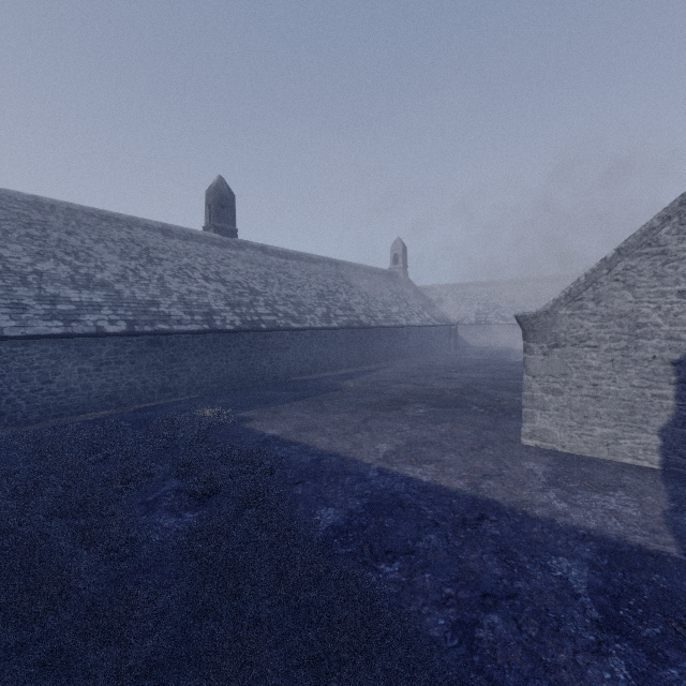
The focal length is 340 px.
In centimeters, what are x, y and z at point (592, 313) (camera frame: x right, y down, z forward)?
(560, -66, 771)

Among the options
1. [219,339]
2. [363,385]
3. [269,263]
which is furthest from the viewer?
[269,263]

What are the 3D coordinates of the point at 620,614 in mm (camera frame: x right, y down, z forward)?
(2943, 2886, 3643)

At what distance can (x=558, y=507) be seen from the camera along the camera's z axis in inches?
226

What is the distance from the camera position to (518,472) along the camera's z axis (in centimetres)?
711

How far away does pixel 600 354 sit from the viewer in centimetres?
766

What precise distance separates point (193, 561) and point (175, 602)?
81 centimetres

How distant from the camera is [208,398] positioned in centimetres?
1456

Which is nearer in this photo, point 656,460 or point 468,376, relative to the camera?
point 656,460

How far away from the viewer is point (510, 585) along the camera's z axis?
405 cm

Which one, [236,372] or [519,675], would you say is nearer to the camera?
[519,675]

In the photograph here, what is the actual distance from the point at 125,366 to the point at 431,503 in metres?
12.3

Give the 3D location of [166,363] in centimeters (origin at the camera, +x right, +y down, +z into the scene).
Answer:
(-732, 87, 1424)

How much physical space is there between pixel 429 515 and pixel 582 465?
419 centimetres

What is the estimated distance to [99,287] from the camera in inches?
542

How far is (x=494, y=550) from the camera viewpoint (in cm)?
469

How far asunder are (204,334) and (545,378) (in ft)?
43.7

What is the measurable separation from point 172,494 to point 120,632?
2929mm

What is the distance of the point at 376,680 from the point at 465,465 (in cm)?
534

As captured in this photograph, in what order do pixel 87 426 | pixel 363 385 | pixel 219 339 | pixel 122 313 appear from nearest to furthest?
pixel 87 426
pixel 122 313
pixel 219 339
pixel 363 385

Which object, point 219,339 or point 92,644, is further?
point 219,339

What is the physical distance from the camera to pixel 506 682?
297 cm

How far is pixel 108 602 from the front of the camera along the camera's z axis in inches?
136
